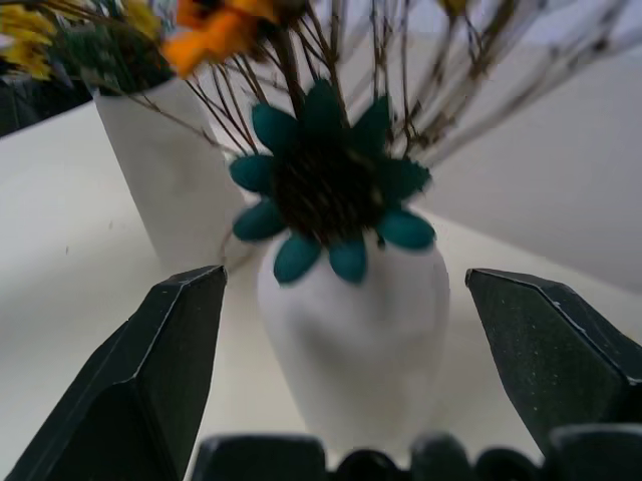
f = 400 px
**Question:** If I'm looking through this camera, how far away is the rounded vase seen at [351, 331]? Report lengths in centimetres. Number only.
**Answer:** 13.3

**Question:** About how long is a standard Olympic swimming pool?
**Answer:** 50 metres

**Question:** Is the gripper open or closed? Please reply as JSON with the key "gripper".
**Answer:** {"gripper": "open"}

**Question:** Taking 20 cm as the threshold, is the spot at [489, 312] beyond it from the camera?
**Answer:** No

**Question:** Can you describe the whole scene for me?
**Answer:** Dark gripper jaws reach in from both sides toward a white vase on a pale surface. Thin brown stems rise behind a teal flower with a dark centre at the vase's mouth. Behind it to the left is another pale container, with yellow and orange flowers along the top of the view.

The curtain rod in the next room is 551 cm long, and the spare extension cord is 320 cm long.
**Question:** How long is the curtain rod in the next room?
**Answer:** The curtain rod in the next room is 551 cm long.

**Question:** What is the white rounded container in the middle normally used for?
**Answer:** Holding flowers

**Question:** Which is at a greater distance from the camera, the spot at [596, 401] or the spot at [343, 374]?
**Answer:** spot at [343, 374]

